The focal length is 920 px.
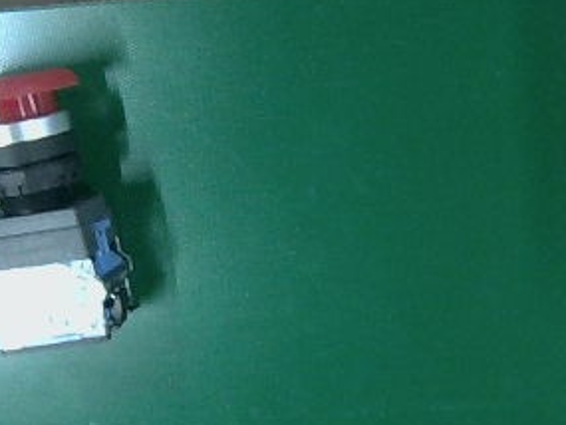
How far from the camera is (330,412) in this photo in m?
0.29

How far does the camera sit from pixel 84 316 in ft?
0.91

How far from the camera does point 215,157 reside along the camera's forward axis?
0.29 metres

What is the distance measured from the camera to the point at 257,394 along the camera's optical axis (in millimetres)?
292

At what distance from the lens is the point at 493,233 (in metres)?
0.28

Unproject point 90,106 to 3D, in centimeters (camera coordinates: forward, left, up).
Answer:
(28.9, 5.8, 3.2)

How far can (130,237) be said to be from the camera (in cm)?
29.2

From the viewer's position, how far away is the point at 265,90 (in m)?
0.28

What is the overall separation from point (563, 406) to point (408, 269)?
6.6cm

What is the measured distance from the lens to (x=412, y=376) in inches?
11.28

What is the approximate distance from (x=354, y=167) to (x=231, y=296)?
0.183 feet

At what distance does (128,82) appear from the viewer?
0.29m

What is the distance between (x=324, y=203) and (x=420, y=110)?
41mm

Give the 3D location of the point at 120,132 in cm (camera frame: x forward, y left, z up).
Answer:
(28.9, 4.9, 2.4)

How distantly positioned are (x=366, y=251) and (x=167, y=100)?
7.6 cm

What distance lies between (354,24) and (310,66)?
1.8 centimetres

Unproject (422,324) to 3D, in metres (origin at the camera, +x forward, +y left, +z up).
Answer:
(0.285, -0.043, -0.035)

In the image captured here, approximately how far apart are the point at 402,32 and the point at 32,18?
111 mm
